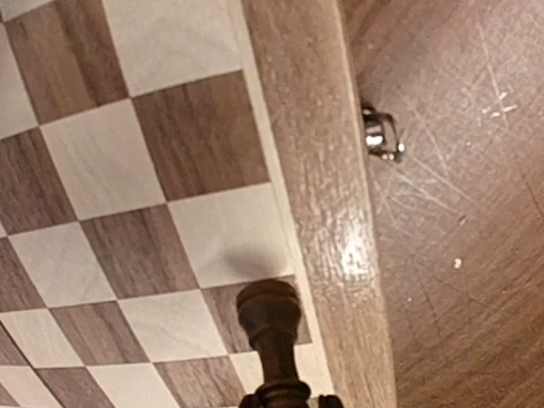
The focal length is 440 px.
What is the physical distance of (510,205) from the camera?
0.466 ft

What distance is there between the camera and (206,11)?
94 millimetres

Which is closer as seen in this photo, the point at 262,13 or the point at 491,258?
the point at 262,13

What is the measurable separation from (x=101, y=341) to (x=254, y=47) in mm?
115

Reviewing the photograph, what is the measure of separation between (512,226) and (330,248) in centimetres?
7.6

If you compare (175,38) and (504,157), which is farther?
(504,157)

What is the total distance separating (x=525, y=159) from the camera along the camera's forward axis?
0.133m

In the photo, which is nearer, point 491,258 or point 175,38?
point 175,38

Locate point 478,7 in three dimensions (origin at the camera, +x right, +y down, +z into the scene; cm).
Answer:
(6.2, -5.9, 11.1)

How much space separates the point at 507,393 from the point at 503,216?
0.380ft

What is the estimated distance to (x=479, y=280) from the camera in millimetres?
158

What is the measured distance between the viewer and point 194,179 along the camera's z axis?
0.376 ft

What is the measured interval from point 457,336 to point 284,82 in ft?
0.449

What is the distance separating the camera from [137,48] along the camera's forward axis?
0.323ft

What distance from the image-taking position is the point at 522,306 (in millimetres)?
165

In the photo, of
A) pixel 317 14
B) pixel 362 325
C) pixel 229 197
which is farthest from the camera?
pixel 362 325

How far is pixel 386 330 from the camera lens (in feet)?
0.457

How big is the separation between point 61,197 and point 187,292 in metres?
0.048

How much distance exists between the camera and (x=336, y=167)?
112 millimetres

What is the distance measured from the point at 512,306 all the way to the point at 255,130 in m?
0.137

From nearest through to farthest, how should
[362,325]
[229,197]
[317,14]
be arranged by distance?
[317,14], [229,197], [362,325]

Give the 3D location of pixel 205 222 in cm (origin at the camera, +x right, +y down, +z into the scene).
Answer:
(-1.9, 0.5, 12.1)

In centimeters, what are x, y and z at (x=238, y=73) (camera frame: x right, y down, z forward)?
(-0.8, -3.1, 10.1)
